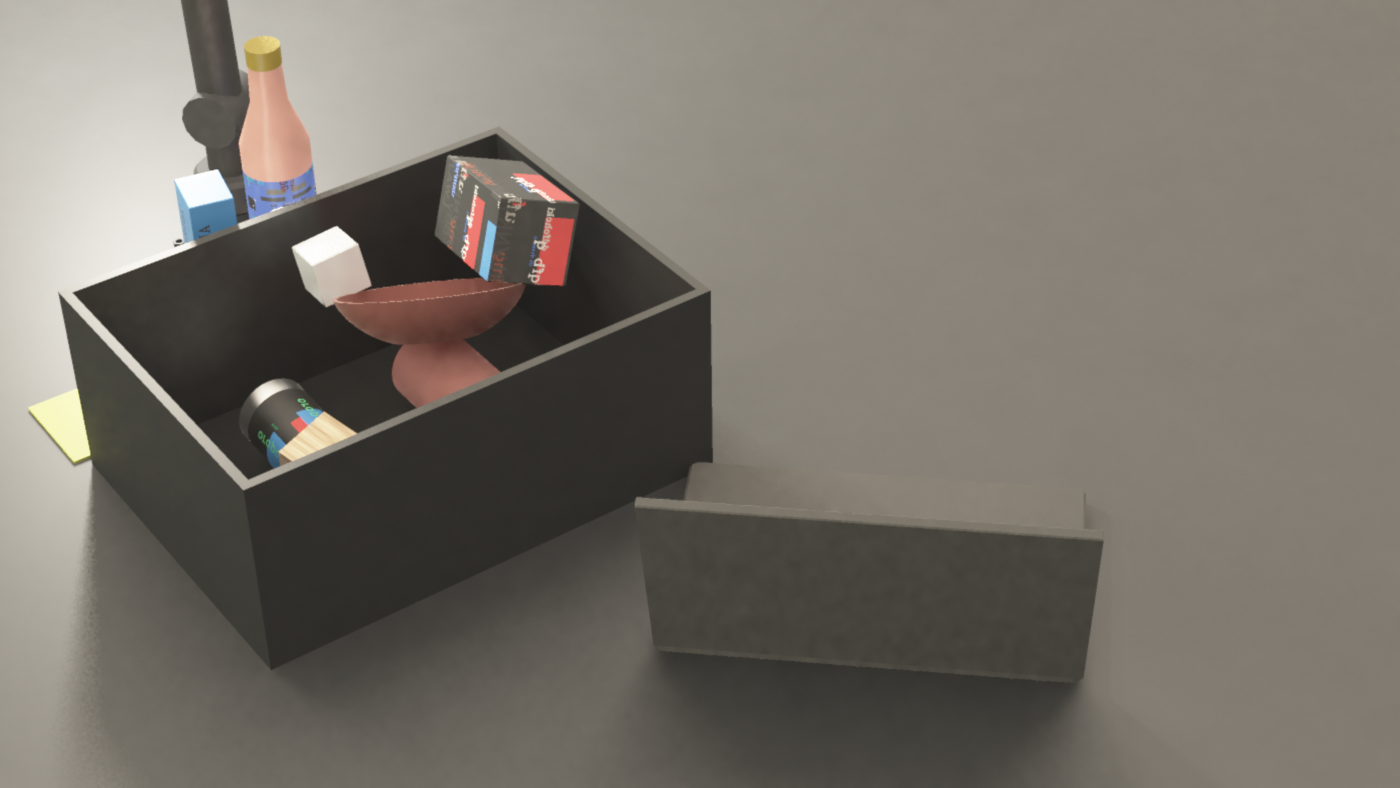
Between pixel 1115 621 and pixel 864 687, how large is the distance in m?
0.201

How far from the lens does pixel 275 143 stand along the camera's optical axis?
2.191 metres

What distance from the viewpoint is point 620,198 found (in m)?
2.393

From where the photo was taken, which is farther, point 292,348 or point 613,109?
point 613,109

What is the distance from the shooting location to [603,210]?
2.067 m

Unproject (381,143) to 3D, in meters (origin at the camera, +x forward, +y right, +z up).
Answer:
(2.475, -0.304, 0.239)

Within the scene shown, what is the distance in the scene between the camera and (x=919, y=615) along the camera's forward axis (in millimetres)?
1817

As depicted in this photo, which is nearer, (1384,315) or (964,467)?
(964,467)

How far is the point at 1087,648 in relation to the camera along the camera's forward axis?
1828 millimetres

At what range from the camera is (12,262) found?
7.617ft

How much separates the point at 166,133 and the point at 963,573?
107.3cm

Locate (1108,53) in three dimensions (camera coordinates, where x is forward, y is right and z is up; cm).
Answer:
(259.4, 40.8, 34.0)

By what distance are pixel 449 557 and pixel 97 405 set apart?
0.308m

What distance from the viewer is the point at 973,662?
186.5cm

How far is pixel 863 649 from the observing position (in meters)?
1.868

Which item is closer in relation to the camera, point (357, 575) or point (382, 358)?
point (357, 575)

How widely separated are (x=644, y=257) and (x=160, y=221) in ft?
1.865
